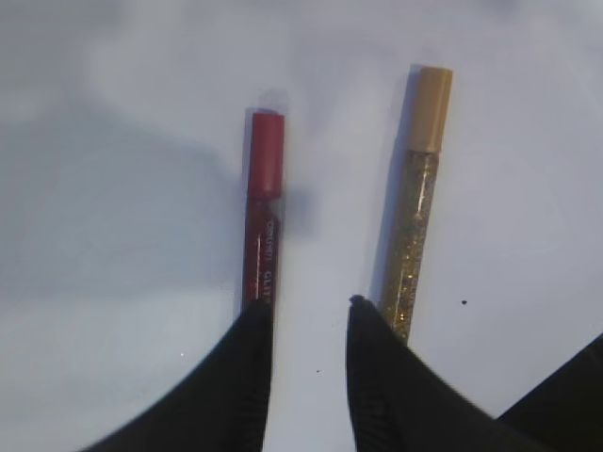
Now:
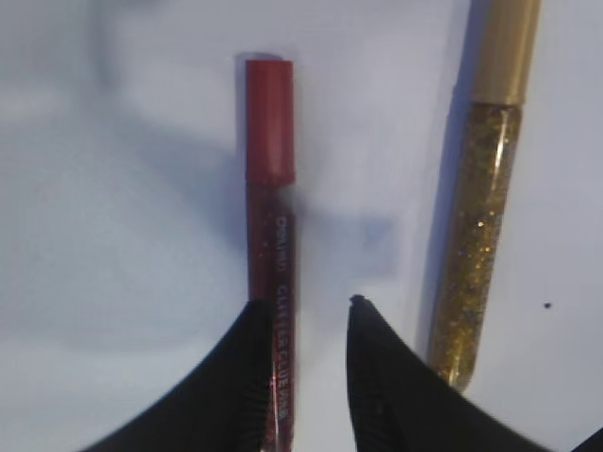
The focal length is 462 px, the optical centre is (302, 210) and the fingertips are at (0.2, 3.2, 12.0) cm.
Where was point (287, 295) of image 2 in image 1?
[271, 279]
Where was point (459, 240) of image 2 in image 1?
[396, 245]
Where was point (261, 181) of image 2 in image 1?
[257, 195]
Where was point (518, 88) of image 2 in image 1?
[435, 142]
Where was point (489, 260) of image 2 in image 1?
[416, 260]
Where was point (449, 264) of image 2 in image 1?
[390, 262]
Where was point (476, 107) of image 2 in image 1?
[409, 153]
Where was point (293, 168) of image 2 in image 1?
[280, 188]
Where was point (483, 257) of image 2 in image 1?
[412, 258]
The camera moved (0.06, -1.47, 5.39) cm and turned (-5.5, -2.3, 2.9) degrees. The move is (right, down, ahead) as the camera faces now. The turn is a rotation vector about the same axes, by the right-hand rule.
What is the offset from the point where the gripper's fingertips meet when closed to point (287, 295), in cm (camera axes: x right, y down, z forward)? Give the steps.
Same point in image 1: (271, 279)
Lens distortion: small
Corrected for the turn = (271, 279) rotated by (5.5, 2.3, -2.9) degrees = (292, 235)
Disparity in y = 235 − 295 = -60 px
Pixels from centre = 235 − 210 = 25 px
Depth = (focal length × move down − pixels from centre × move ahead) / disparity = (462 × (-1.47) − 25 × 5.39) / (-60) = (-679.14 − 134.75) / (-60) = -813.89 / (-60) = 13.6 cm
Right of the camera = (x − centre x) × depth / focal length = (287 − 302) × 13.6 / 462 = -0.4 cm
Down from the camera = (y − centre y) × depth / focal length = (295 − 210) × 13.6 / 462 = 2.5 cm
Offset = (right, down, depth) − fingertips = (-0.4, 2.5, 13.6) − (0.2, 3.2, 12.0) = (-0.6, -0.7, 1.6) cm
If I closed now, would that point be between the fingertips? no
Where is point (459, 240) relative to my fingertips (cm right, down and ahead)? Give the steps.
Same point in image 1: (396, 245)
Lens distortion: small
Corrected for the turn = (396, 245) rotated by (5.5, 2.3, -2.9) degrees = (416, 195)
Disparity in y = 195 − 240 = -45 px
Pixels from centre = 195 − 210 = -15 px
Depth = (focal length × move down − pixels from centre × move ahead) / disparity = (462 × (-1.47) − (-15) × 5.39) / (-45) = (-679.14 − (-80.85)) / (-45) = -598.29 / (-45) = 13.3 cm
Right of the camera = (x − centre x) × depth / focal length = (459 − 302) × 13.3 / 462 = 4.5 cm
Down from the camera = (y − centre y) × depth / focal length = (240 − 210) × 13.3 / 462 = 0.9 cm
Offset = (right, down, depth) − fingertips = (4.5, 0.9, 13.3) − (0.2, 3.2, 12.0) = (4.3, -2.3, 1.3) cm
If I closed now, would that point be between the fingertips? no
